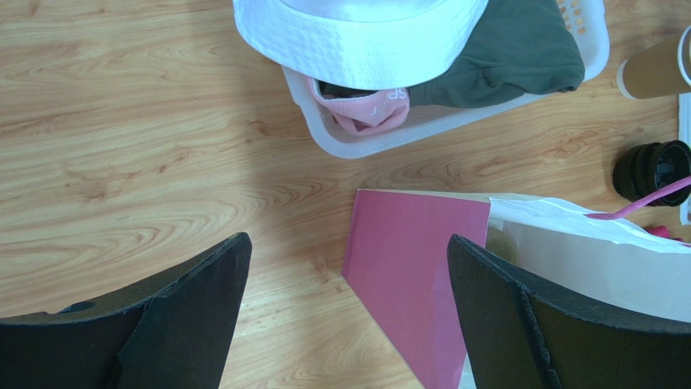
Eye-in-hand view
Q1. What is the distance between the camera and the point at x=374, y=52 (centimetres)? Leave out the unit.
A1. 27.9

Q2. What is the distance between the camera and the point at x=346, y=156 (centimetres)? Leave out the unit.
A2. 31.9

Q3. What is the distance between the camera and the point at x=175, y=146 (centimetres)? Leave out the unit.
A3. 38.2

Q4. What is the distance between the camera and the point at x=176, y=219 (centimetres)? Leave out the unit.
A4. 38.3

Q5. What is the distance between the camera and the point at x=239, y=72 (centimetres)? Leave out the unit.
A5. 39.6

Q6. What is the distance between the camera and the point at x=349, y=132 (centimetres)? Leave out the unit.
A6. 33.9

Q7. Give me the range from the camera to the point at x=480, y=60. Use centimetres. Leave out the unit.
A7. 32.1

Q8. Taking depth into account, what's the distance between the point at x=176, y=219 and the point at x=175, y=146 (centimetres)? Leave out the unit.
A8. 7.9

